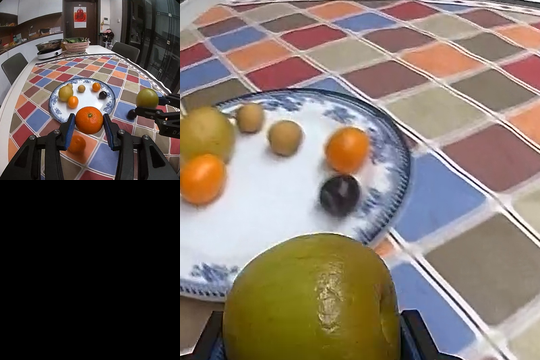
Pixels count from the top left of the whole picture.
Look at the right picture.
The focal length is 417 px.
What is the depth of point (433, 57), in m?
0.419
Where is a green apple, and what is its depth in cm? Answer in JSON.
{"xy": [311, 326], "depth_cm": 8.7}
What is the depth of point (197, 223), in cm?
27.9
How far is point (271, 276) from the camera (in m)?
0.096
